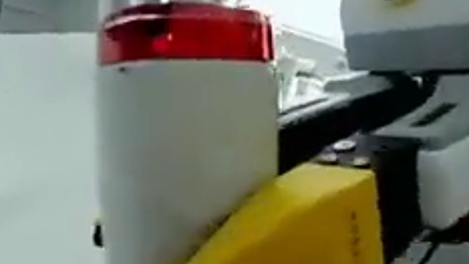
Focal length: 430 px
What's the span of the red lid along its longest direction? Reply in plain English.
=> The span of the red lid along its longest direction is 0.037 m.
